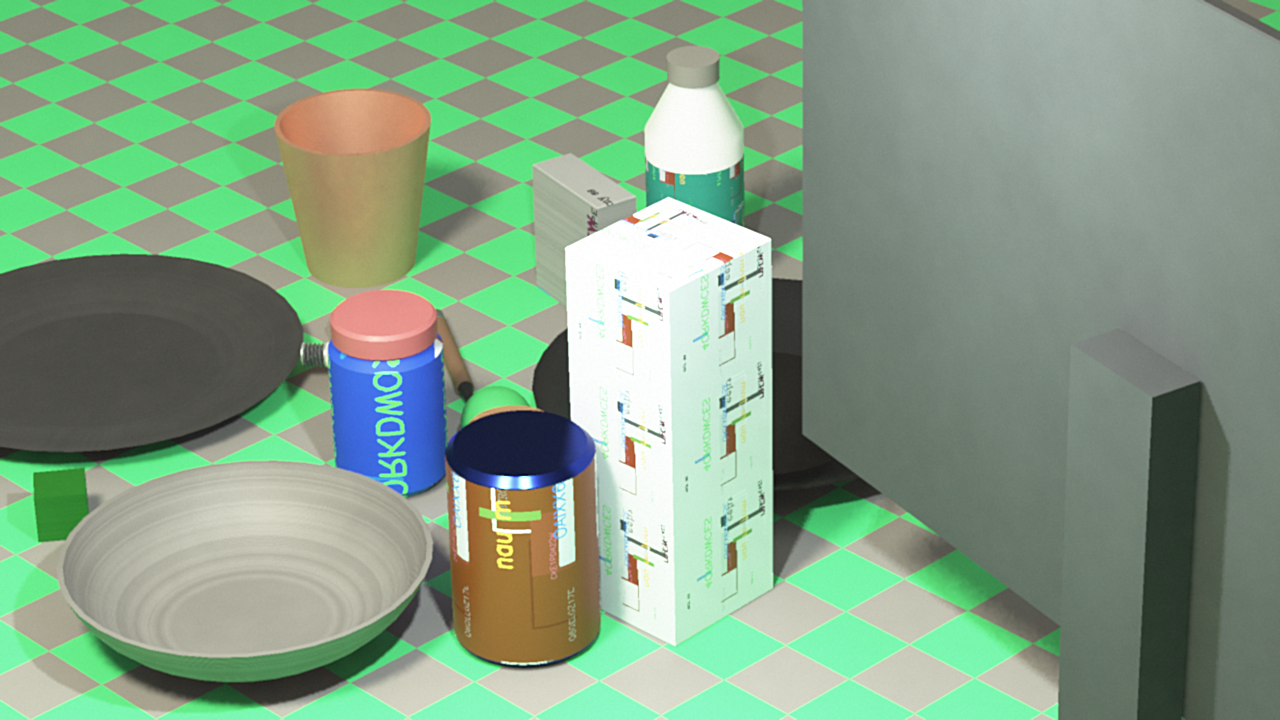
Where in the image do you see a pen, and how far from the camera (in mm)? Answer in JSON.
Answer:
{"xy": [454, 360], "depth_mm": 2240}

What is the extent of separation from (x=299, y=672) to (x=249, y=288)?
41.2 centimetres

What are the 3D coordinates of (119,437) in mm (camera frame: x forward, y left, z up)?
(2165, 282, -42)

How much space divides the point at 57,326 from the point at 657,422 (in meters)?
0.498

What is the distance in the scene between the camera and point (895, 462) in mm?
1888

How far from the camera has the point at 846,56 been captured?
182.6cm

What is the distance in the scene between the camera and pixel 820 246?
1.893 m

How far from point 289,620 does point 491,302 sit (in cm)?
35.7

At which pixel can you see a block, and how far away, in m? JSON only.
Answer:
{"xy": [59, 502], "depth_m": 2.087}

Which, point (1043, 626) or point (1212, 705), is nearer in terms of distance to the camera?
point (1212, 705)

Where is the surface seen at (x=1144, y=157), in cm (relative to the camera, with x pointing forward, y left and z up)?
(164.6, -20.8, 8.3)

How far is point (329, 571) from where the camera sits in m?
2.053

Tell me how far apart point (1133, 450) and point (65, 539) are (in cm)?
67.1

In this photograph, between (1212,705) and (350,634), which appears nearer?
(1212,705)

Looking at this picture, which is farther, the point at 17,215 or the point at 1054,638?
the point at 17,215

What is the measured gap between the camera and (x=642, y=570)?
199.2cm

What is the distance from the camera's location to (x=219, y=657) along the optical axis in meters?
1.917

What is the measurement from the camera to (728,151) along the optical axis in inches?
89.21

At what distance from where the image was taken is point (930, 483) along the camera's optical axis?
6.119ft
